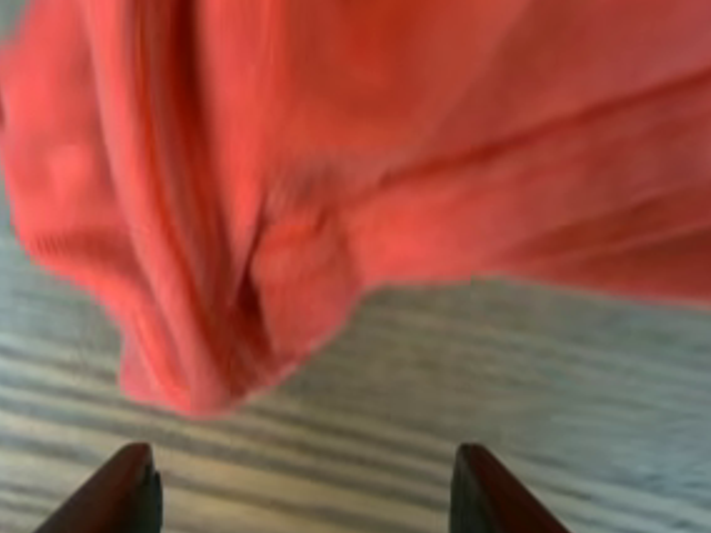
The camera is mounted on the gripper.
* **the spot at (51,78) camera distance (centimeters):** 11.6
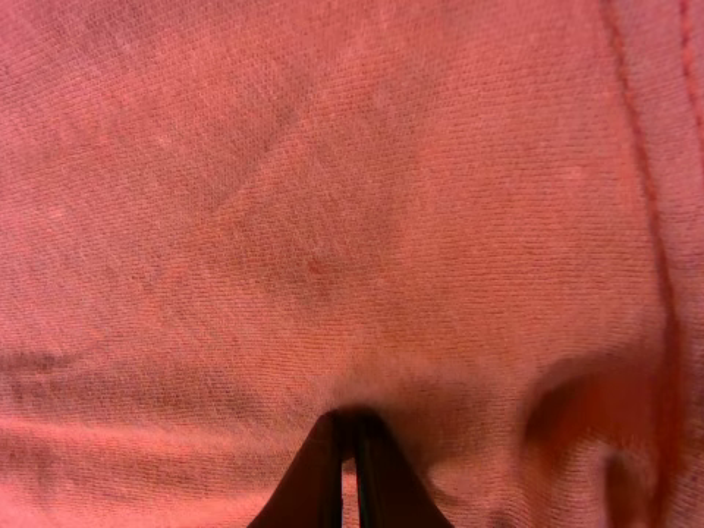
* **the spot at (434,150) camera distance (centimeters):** 7.6
